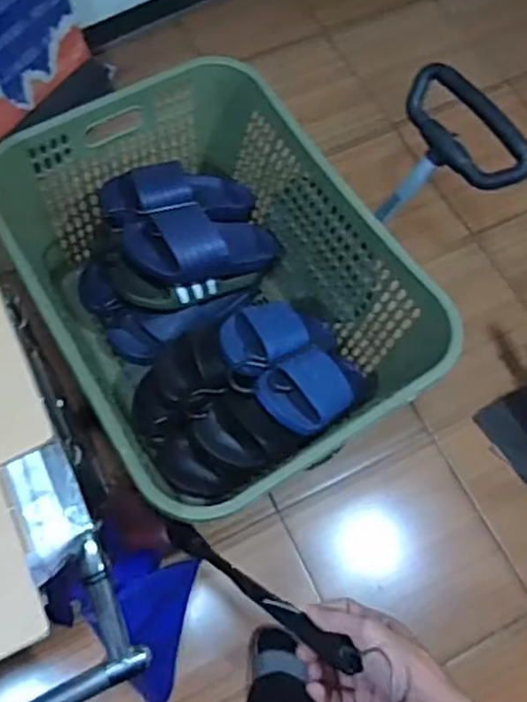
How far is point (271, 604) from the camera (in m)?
0.695
